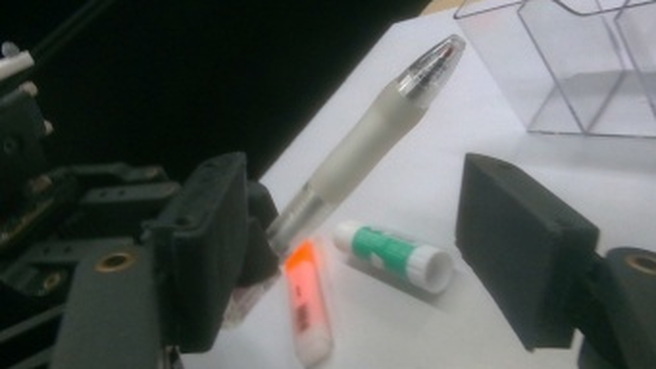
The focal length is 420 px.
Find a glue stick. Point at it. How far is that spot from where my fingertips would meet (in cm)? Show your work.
Where the fingertips would meet: pixel (348, 178), depth ~ 11.2 cm
Glue stick: pixel (399, 254), depth ~ 25.4 cm
Forward = object depth - fingertip depth = 25.4 - 11.2 = 14.2 cm
Right of the fingertips ~ 4.2 cm
Down from the fingertips ~ 5.5 cm
Distance = sqrt(forward**2 + right**2 + down**2) = sqrt(14.2**2 + 4.2**2 + 5.5**2) = 15.8 cm
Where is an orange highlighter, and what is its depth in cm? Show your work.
Position in the image: (308, 308)
Opposite edges: (291, 305), (323, 301)
Span in the image = sqrt((323 - 291)**2 + (305 - 301)**2) = 32 px
True span ~ 2.4 cm
Depth = focal length * true span / span in the image = 420 * 2.4 / 32 = 31.5 cm
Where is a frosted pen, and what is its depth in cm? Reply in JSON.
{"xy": [399, 108], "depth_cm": 10.3}
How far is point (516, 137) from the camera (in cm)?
29.4
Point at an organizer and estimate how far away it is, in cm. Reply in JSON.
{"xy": [597, 43], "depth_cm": 19.8}
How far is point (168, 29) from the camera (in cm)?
120.3
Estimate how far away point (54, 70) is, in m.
1.100
